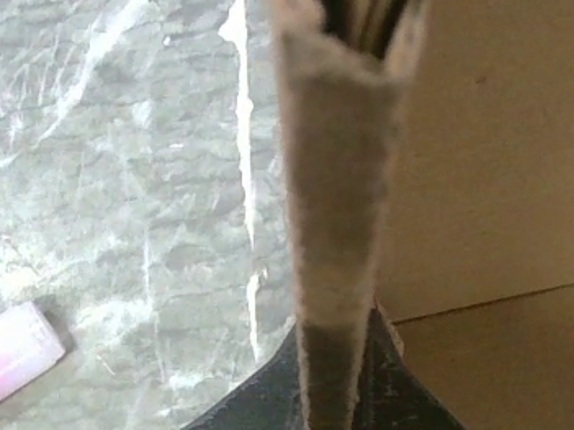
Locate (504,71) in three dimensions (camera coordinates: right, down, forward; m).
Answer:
(0.043, -0.028, 0.136)

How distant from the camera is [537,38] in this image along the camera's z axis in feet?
0.429

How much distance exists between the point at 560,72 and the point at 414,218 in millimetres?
49

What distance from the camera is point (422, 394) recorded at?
0.093 metres

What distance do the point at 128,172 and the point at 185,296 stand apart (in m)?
0.051

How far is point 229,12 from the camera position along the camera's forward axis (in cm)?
28.2

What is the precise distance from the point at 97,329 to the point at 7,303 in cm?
3.2

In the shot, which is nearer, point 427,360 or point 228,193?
point 427,360

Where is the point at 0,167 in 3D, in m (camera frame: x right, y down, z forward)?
(-0.101, -0.017, 0.268)

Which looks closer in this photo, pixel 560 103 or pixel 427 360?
pixel 560 103

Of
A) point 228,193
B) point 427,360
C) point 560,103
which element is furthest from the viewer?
point 228,193

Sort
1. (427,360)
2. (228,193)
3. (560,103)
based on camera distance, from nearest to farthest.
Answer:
(560,103)
(427,360)
(228,193)

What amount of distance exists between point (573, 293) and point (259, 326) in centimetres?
10.2

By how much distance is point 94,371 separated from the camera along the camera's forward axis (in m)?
0.239

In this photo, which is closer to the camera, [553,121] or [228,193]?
[553,121]

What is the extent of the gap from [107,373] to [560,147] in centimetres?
16.0

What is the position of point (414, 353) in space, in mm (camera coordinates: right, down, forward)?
(38, 41, 203)

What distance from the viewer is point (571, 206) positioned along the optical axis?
0.177m

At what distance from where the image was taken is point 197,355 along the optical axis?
0.778ft

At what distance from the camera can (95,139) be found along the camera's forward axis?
0.881 ft

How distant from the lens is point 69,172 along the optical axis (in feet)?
0.870

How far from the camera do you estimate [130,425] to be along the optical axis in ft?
0.760

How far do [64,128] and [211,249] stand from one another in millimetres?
73
